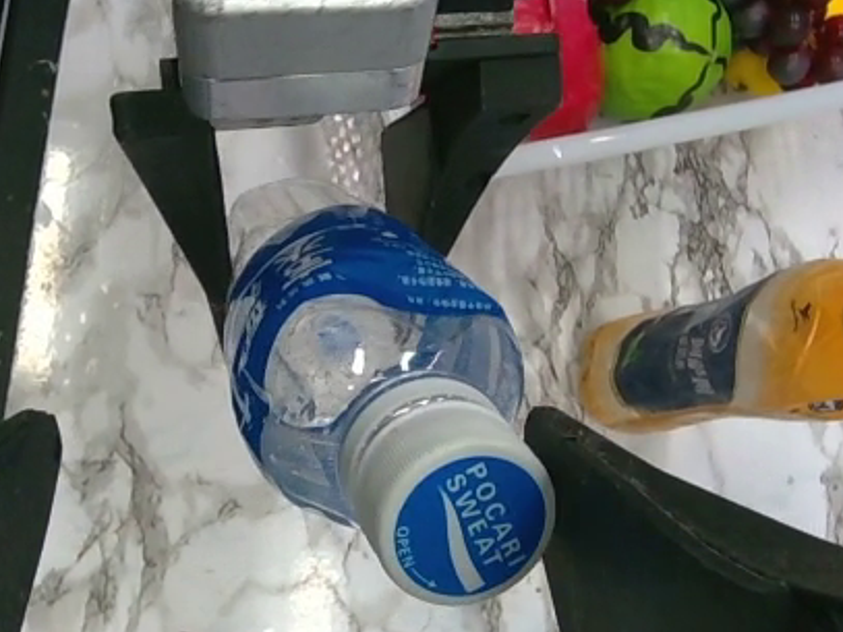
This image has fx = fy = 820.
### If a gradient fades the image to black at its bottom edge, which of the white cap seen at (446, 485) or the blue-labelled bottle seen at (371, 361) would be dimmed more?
the white cap

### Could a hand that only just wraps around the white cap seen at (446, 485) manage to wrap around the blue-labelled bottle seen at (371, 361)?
no

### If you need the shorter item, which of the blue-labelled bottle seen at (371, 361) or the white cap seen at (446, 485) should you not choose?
the blue-labelled bottle

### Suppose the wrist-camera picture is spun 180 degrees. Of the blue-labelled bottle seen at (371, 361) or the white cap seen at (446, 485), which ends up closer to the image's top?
the white cap

